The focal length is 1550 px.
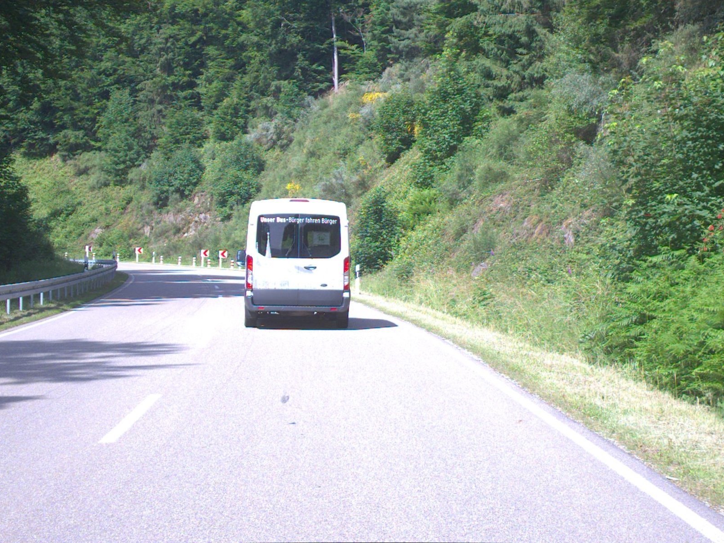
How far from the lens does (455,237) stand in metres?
59.5

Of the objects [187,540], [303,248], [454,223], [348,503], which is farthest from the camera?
[454,223]

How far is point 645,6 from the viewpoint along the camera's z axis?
5177 centimetres

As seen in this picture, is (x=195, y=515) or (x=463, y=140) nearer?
(x=195, y=515)

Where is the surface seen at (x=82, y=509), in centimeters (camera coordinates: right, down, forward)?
(-163, 138, 903)

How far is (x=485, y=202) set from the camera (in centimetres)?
5895

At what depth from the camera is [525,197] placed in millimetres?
54533

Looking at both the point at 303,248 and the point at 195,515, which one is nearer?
the point at 195,515

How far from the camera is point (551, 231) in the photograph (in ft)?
162

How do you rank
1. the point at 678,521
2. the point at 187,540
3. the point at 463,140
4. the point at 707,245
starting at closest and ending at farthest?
the point at 187,540 < the point at 678,521 < the point at 707,245 < the point at 463,140

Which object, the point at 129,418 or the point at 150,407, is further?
the point at 150,407

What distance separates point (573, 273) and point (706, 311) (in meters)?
14.7

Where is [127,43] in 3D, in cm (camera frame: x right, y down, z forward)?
(-716, -691, 4725)

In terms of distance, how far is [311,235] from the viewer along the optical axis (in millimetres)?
28375

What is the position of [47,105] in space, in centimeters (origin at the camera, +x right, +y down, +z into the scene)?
(-980, -514, 4832)

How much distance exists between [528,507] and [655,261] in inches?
559

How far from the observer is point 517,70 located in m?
68.0

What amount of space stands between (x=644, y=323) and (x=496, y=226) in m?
28.8

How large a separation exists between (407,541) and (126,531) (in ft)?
4.97

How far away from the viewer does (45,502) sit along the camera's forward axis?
9.34 meters

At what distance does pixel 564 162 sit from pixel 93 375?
129 ft

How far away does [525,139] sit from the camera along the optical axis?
65.0m

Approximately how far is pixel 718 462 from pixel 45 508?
15.7 ft
